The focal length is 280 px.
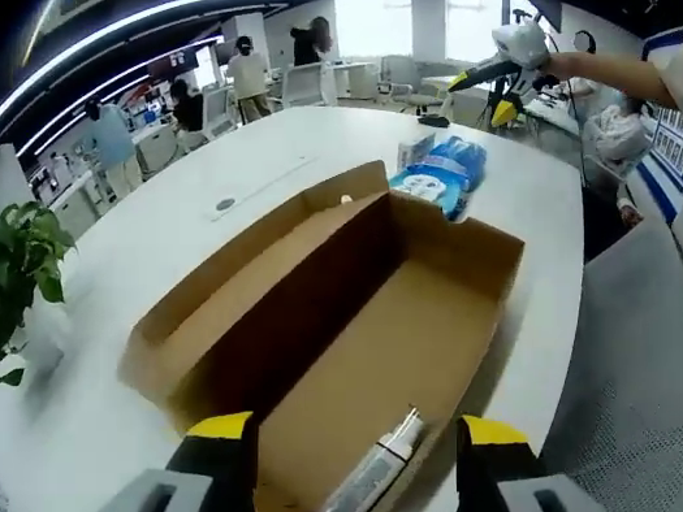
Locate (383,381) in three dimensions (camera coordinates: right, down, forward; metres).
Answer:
(0.036, 0.111, 0.223)

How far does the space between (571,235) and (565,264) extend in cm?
9.0

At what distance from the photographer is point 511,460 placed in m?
0.06

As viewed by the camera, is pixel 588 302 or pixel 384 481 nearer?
pixel 384 481

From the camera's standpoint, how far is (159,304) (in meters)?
0.27

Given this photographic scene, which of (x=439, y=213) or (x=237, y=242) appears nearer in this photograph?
(x=439, y=213)

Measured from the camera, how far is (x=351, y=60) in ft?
13.37

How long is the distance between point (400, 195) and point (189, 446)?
0.899 feet

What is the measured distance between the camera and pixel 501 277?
0.812 feet

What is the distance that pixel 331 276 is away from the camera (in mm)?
256

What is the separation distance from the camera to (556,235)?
34.1 centimetres

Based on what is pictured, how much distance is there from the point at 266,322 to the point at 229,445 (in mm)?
136

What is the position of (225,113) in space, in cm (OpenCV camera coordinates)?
(-117.3, -147.1, 233.3)

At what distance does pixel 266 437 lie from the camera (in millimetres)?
195

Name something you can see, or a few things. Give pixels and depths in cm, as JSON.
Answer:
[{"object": "open shoe box", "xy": [385, 332], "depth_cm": 26.1}]

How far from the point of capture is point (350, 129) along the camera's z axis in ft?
2.45

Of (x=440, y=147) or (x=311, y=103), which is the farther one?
(x=311, y=103)

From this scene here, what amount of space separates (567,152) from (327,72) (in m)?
3.48
